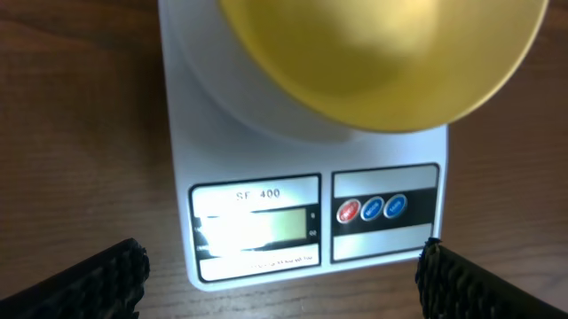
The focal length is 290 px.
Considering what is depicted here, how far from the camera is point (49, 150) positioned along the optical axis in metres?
0.144

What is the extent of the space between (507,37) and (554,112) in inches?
6.24

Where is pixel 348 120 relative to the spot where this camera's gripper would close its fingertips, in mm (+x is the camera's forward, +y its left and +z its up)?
(-6, -20, 46)

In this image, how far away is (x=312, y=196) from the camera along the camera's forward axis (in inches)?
6.08

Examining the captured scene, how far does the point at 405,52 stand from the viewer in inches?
5.33

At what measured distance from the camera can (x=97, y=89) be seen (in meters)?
0.146

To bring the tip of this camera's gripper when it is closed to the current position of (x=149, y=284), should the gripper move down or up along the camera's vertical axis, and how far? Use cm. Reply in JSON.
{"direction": "down", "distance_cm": 3.6}

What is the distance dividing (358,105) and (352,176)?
55mm

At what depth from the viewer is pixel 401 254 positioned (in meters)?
0.176

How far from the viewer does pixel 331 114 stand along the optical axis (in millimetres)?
87

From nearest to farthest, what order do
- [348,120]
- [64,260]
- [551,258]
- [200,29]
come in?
[348,120] → [200,29] → [64,260] → [551,258]

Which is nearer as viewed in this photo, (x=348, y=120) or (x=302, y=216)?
(x=348, y=120)

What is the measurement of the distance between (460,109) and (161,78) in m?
0.139

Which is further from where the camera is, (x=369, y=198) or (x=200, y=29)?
(x=369, y=198)

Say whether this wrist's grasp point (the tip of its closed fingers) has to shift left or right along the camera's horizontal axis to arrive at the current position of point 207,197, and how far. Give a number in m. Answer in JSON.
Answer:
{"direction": "left", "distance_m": 0.038}

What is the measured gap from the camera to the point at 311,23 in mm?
133

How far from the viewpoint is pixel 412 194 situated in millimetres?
168

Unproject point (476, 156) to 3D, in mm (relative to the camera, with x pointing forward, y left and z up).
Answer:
(199, -132, 3)

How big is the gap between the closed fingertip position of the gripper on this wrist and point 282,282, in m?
0.092

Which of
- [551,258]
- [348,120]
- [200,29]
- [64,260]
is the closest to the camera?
[348,120]

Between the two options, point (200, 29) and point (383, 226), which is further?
point (383, 226)

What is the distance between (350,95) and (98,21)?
0.429 ft

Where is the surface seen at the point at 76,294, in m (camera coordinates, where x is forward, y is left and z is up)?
(0.067, 0.049, -0.032)

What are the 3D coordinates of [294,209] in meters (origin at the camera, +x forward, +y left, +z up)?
(0.154, -0.004, -0.026)

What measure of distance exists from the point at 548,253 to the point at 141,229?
0.293 metres

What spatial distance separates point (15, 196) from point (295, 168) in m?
0.141

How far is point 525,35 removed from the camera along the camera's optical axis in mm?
100
